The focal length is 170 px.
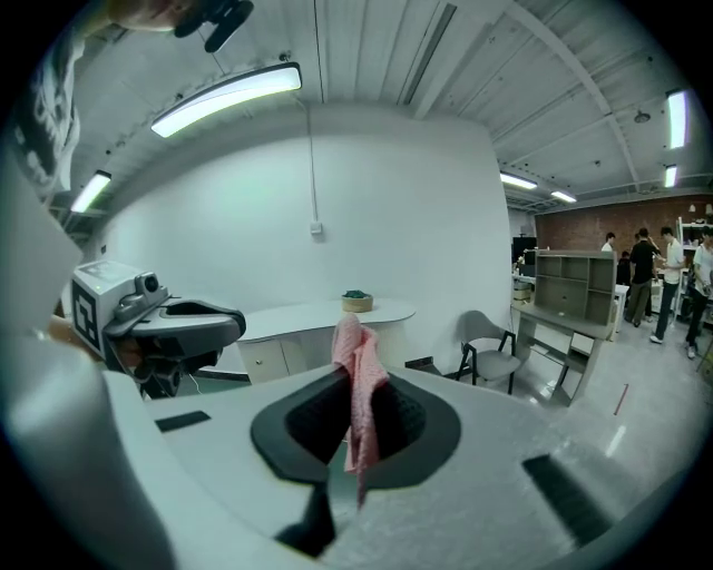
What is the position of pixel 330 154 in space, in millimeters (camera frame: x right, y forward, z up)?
(-240, 1243, 1075)

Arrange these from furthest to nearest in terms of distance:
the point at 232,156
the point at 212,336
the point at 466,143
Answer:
1. the point at 466,143
2. the point at 232,156
3. the point at 212,336

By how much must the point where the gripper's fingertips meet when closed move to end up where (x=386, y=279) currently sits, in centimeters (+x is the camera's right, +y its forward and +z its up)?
(23.9, 127.6, 4.2)

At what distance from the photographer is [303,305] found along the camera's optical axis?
50.68 inches

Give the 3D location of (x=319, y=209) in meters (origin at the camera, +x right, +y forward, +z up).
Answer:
(-0.315, 1.284, 0.558)

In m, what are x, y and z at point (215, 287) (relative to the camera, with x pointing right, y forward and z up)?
(-1.294, 1.253, -0.084)

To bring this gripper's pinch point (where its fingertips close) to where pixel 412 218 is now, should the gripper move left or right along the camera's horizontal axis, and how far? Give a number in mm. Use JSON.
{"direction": "right", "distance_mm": 475}

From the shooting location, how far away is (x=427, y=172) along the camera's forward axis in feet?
4.359

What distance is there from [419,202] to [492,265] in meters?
1.032

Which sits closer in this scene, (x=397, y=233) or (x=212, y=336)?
(x=212, y=336)

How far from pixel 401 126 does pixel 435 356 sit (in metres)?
2.294

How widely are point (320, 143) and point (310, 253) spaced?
0.998m

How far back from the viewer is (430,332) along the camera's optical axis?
146.3 centimetres

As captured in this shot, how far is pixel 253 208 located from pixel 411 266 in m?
1.442

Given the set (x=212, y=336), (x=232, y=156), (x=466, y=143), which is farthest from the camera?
(x=466, y=143)

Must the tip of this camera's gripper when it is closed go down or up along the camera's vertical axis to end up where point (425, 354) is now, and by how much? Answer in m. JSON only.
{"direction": "down", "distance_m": 0.684}

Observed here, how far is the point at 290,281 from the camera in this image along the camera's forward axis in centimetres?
131.6

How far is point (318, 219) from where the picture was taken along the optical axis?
1.291m

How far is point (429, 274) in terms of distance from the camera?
141.2 centimetres

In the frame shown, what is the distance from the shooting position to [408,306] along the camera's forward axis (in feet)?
3.332

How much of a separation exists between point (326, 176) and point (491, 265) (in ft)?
5.948

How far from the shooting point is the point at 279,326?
85.0cm

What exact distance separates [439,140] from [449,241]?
41.41 inches

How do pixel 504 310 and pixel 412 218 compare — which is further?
pixel 504 310

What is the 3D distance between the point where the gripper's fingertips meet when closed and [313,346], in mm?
1436

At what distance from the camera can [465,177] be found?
1366mm

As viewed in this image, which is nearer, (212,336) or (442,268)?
(212,336)
